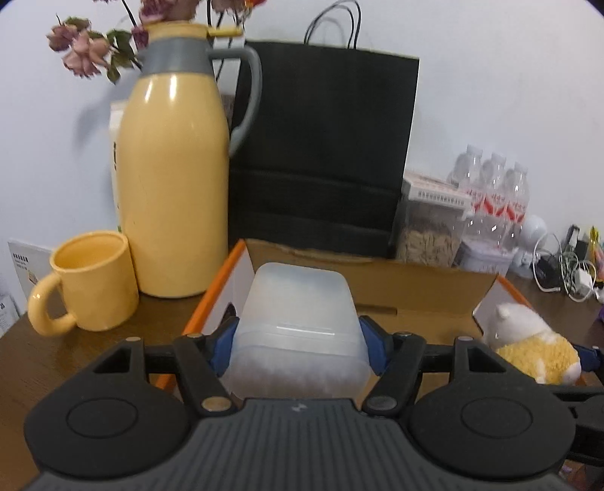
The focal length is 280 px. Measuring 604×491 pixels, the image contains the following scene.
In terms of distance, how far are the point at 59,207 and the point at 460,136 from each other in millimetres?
972

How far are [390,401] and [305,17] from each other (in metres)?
0.544

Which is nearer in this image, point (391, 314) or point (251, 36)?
point (391, 314)

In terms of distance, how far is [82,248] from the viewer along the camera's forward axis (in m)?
0.257

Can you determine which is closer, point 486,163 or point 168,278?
point 168,278

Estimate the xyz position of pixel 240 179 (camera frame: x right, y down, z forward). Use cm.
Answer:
(-8.7, -10.6, 39.7)

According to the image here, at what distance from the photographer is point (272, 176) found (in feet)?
1.290

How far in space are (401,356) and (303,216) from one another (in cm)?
34.1

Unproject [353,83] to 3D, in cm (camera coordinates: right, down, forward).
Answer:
(7.2, -22.9, 33.1)

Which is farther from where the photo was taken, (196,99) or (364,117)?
(364,117)

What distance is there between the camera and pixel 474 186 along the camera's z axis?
43.5 cm

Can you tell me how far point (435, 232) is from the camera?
0.392 meters

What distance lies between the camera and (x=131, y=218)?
0.264m

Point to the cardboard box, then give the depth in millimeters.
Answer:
[415,280], 314 millimeters

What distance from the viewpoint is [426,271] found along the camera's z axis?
12.13 inches

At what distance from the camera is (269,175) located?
393 millimetres

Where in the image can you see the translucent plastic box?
(298, 332)

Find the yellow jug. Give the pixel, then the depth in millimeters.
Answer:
(172,178), 254 millimeters

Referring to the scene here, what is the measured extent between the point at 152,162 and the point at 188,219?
7.3cm

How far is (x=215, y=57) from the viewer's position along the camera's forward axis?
24.3 centimetres
